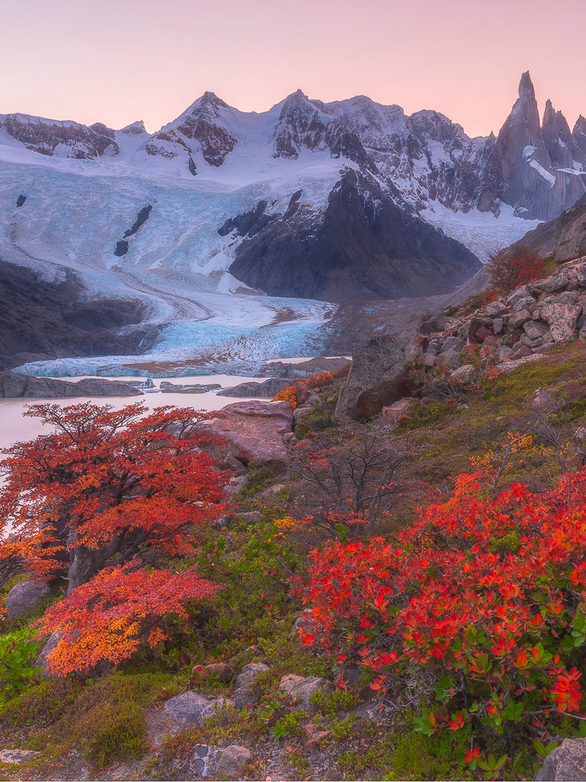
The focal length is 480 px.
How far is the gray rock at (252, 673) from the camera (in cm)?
522.7
